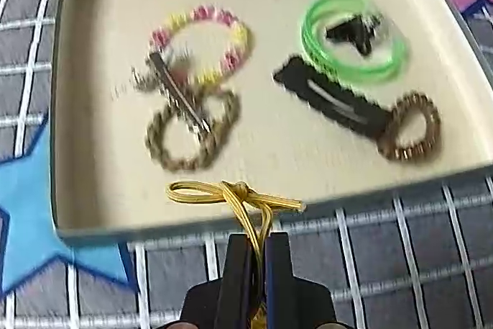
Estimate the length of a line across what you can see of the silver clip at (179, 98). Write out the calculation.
Actual size ≈ 6.1 cm
Opposite edges: (148, 55), (207, 136)
Apparent size = √((207 − 148)² + (136 − 55)²) = 100 px
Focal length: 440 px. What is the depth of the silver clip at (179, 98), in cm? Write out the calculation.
Depth = focal length × actual size ÷ apparent size = 440 × 6.1 ÷ 100 = 26.8 cm
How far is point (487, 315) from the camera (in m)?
0.24
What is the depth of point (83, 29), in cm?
29.5
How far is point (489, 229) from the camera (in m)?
0.27
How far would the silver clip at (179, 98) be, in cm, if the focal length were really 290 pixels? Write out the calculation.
Depth = focal length × actual size ÷ apparent size = 290 × 6.1 ÷ 100 = 17.7 cm
